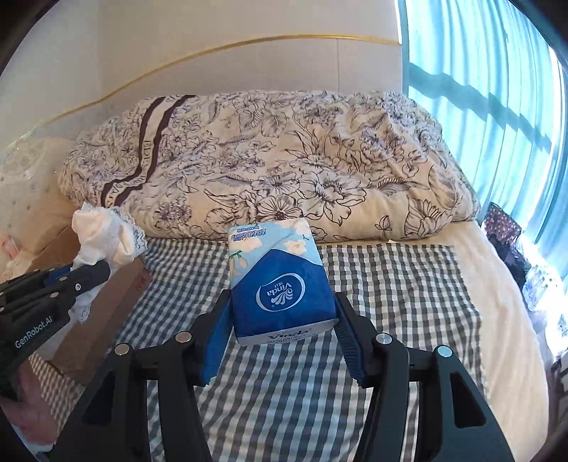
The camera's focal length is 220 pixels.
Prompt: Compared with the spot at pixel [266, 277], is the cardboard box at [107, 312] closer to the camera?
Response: No.

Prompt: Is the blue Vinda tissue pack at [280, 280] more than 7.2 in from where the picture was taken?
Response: No.

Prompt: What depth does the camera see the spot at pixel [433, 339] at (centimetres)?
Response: Approx. 22.8 cm.

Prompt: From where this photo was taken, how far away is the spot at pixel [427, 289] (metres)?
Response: Approx. 0.288 m.

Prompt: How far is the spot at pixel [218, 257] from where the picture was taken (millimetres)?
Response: Approx. 412 mm.

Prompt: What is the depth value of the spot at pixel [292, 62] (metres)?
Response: Approx. 0.828 m.

